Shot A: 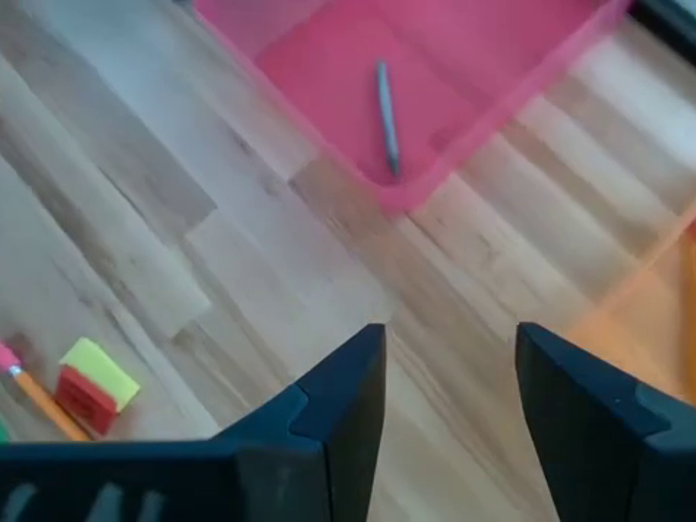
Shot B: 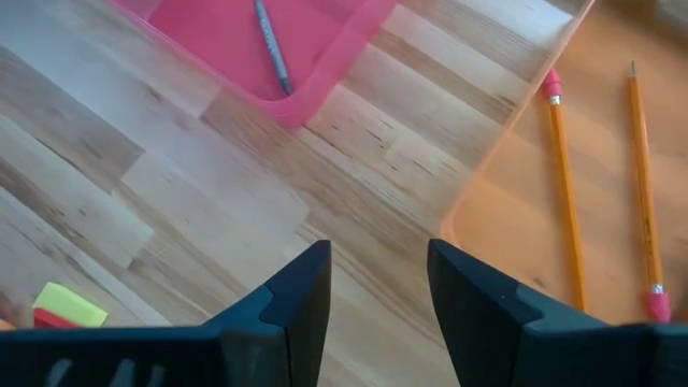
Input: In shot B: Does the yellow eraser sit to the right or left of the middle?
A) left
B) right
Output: A
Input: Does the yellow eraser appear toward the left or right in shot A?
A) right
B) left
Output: B
